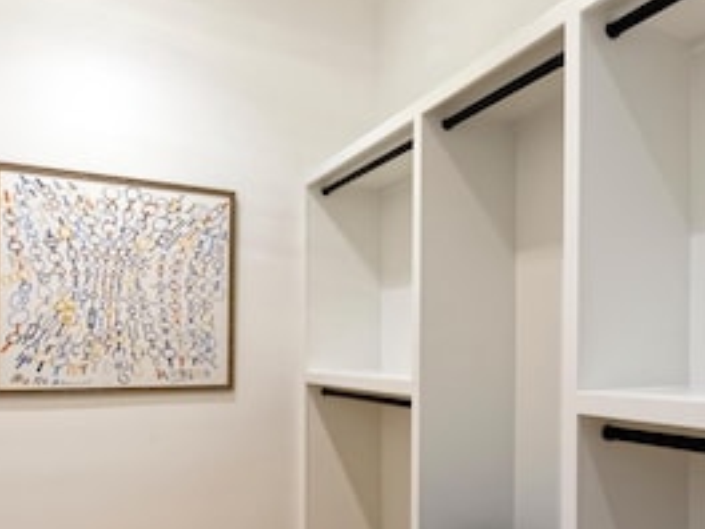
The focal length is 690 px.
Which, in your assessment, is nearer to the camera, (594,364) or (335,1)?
(594,364)

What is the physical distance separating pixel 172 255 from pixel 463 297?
54.1 inches

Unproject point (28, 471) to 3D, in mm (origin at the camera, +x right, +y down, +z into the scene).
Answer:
(-1197, 805, 2805)

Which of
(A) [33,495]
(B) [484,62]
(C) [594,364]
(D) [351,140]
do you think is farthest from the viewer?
(D) [351,140]

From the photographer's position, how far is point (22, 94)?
296 centimetres

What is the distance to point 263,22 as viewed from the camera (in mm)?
3341

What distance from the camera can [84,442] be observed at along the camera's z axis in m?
2.88

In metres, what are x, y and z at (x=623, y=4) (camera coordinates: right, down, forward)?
(0.60, -0.56, 1.48)

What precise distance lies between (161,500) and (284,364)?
29.6 inches

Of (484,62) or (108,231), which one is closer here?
(484,62)

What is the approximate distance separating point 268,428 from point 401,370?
649mm

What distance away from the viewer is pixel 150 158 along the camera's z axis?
10.1 ft

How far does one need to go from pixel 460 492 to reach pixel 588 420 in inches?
31.3

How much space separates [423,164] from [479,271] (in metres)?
0.38

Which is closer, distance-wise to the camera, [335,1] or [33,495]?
[33,495]

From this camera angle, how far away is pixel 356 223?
130 inches

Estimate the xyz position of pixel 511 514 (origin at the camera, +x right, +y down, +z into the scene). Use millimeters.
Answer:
(543, 848, 2206)

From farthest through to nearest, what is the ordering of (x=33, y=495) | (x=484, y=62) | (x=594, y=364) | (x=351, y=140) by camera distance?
(x=351, y=140) > (x=33, y=495) > (x=484, y=62) > (x=594, y=364)

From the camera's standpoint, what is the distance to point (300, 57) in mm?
3388

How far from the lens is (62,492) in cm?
283

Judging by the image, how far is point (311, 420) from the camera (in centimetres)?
312

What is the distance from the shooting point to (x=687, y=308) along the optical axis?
157 cm

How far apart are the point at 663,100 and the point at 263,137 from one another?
2.01m
